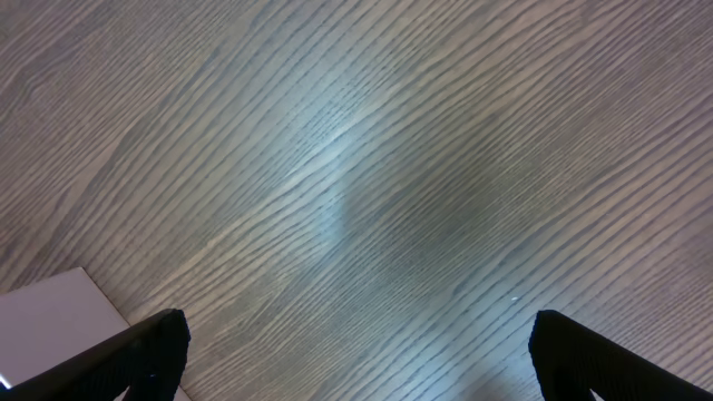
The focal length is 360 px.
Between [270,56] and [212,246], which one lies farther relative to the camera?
[212,246]

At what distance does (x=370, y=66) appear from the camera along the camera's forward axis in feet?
0.975

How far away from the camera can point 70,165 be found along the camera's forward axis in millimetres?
324

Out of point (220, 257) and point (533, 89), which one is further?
point (220, 257)

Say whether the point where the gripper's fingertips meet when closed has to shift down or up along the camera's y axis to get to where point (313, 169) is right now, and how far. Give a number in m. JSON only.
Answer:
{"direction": "up", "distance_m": 0.060}

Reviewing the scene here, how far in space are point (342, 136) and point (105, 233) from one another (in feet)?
0.772

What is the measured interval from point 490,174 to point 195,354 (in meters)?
0.312

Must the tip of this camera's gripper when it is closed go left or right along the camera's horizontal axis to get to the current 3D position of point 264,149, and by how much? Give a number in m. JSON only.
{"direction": "left", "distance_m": 0.076}

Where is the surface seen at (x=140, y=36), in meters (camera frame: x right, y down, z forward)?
(-0.182, -0.140, 0.307)

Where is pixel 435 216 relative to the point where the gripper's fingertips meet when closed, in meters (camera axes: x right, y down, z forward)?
(0.070, -0.020, 0.212)

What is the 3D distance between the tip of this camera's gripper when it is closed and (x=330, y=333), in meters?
0.246

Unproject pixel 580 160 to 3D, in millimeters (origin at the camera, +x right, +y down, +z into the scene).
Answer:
(186, -31, 294)

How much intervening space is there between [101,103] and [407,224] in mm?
288

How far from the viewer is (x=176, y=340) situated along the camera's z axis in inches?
3.62

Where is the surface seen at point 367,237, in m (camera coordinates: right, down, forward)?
(0.012, 0.034, 0.313)

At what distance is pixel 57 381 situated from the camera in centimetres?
5.9

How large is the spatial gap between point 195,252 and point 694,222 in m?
0.423

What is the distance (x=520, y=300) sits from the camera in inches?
12.17

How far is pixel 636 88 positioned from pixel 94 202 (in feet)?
1.549

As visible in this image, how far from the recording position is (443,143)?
0.300 meters

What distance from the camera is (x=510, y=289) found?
30.9cm

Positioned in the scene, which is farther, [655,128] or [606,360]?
[655,128]

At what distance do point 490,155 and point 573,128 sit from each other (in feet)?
0.225

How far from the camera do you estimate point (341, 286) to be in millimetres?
319

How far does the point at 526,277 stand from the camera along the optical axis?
307 millimetres
